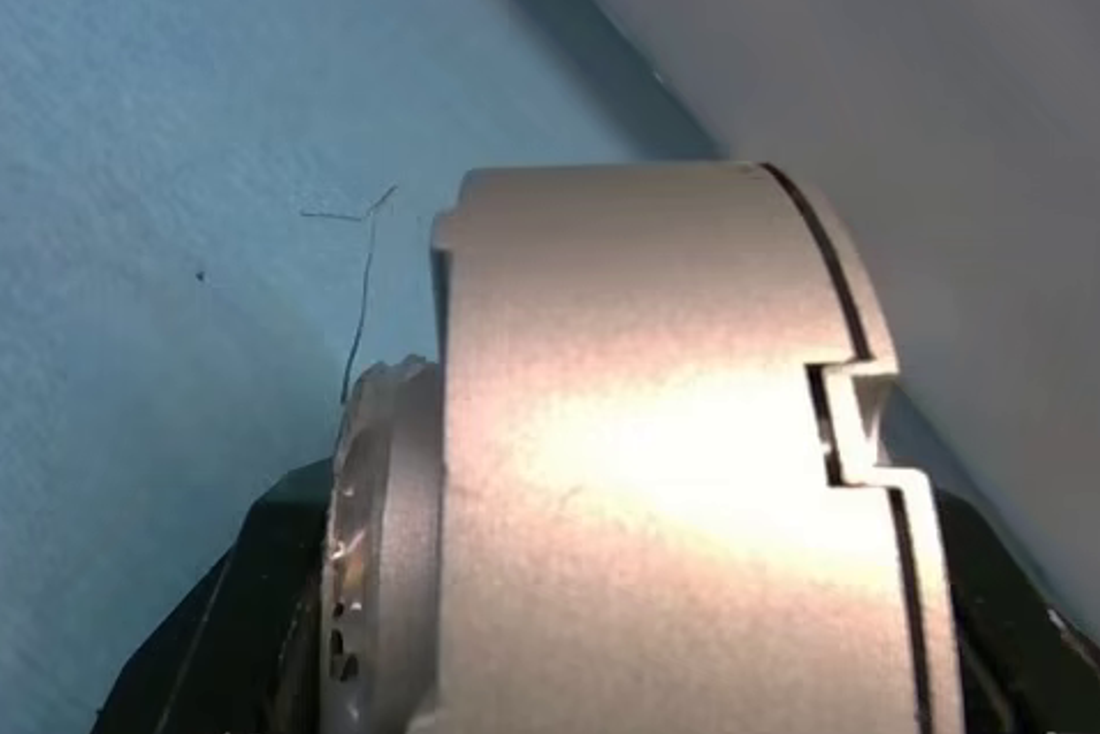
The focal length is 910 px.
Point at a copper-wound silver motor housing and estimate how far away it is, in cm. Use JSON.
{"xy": [638, 666], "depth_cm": 5.8}
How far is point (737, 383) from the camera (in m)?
0.07
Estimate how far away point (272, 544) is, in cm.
7.4
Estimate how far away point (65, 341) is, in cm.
11.1
